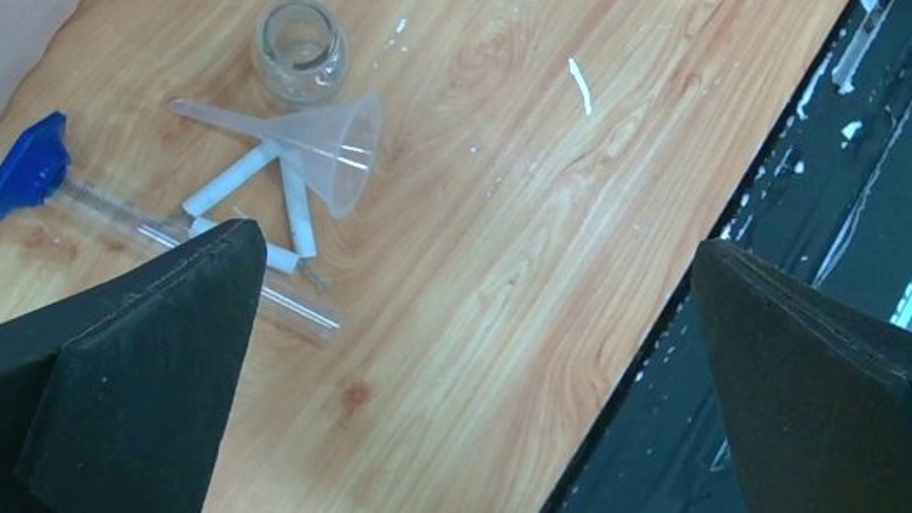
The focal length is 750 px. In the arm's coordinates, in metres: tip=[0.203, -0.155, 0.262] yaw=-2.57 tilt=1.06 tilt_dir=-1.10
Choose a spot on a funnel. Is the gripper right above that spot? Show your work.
Funnel: pixel (328, 149)
Spot straight below the gripper: (396, 268)
Offset right in the image ≈ -0.038 m
Offset up in the image ≈ 0.056 m
Image right, in the arm's axes = (cos(yaw), sin(yaw)) = (cos(-2.57), sin(-2.57)) = (-0.841, -0.541)
Image up, in the arm's axes = (-sin(yaw), cos(yaw)) = (0.541, -0.841)
Move = offset right · image right + offset up · image up = -0.038 · (-0.841, -0.541) + 0.056 · (0.541, -0.841) = (0.062, -0.027) m
New position = tip + move = (0.203, -0.155) + (0.062, -0.027) = (0.265, -0.182) m
Distance to move = √(0.062² + (-0.027)²) = 0.068 m
Lined up (within 0.02 m)? 0.068 ≥ 0.02, so no
